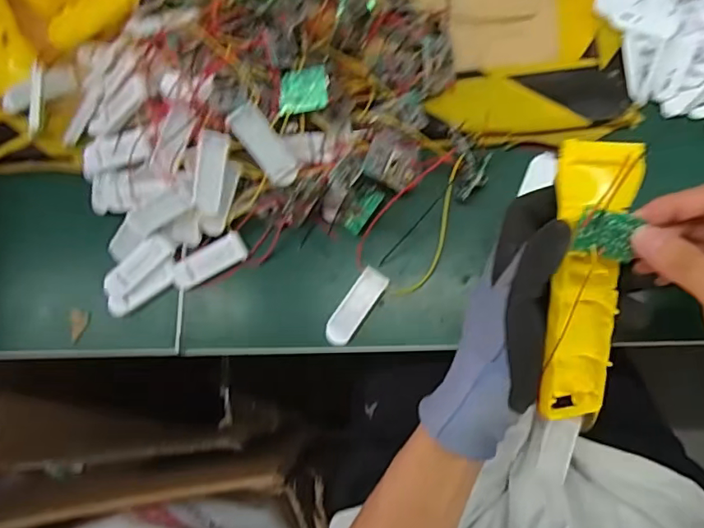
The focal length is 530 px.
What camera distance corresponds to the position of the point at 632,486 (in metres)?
0.397

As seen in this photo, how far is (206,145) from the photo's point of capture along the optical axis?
14.44 inches

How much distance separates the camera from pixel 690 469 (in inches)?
17.60

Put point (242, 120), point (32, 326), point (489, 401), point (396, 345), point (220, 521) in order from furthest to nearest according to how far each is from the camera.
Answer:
1. point (220, 521)
2. point (32, 326)
3. point (396, 345)
4. point (242, 120)
5. point (489, 401)

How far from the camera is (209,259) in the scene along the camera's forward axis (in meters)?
0.408

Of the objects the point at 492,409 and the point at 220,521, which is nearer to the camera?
the point at 492,409

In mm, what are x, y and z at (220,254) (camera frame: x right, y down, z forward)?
(-98, -7, 407)

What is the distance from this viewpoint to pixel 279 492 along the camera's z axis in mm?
590

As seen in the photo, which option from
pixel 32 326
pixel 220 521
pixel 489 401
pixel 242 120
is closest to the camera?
pixel 489 401

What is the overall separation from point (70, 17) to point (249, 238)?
215mm

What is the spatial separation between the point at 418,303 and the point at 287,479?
323 millimetres

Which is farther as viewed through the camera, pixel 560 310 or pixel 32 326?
pixel 32 326

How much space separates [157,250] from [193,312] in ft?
0.179

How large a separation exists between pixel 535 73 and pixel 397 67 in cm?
10.3

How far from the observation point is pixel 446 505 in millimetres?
310

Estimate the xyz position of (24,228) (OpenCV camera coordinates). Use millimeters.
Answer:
(-279, -31, 479)

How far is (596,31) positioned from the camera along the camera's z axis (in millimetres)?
374

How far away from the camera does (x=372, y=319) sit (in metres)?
0.385

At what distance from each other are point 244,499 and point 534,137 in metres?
0.660

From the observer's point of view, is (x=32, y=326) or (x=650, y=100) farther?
(x=32, y=326)

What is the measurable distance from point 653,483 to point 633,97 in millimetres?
298

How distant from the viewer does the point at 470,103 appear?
38.1 cm

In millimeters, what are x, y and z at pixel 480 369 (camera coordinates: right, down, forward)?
(68, 56, 274)
